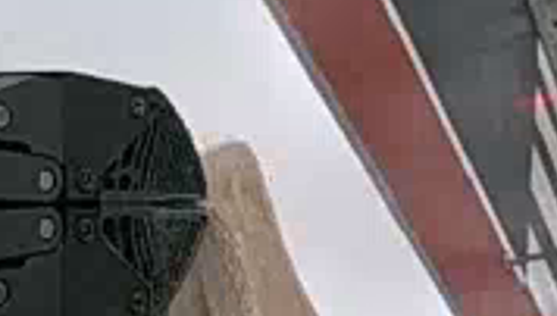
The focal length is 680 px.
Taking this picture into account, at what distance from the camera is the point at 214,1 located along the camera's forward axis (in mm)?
498

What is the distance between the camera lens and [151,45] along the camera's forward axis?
43.6 cm

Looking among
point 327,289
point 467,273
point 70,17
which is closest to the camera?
point 70,17

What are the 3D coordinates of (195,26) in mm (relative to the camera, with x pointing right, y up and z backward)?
(-51, 85, -473)

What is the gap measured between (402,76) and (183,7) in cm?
265.4

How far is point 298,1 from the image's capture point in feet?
7.924

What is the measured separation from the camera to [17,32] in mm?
362

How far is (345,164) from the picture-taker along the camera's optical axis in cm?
58.5

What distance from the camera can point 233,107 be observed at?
1.583ft

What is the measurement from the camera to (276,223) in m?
0.470

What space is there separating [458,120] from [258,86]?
319.4 cm

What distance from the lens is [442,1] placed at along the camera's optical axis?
391.1 centimetres

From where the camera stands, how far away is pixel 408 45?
125.58 inches

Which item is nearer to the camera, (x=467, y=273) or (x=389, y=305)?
(x=389, y=305)

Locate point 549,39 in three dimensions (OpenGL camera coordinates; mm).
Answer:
(2724, 1226, -6562)

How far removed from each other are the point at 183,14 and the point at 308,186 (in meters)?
0.155

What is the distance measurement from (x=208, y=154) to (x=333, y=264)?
0.149 metres

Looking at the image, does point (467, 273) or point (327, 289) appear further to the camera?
point (467, 273)

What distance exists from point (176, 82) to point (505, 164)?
13.005ft

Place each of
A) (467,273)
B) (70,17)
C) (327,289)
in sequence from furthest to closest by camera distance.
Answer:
1. (467,273)
2. (327,289)
3. (70,17)

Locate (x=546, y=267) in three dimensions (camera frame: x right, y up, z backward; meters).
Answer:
(1.791, -0.736, -4.299)

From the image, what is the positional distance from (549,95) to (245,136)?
5957 mm
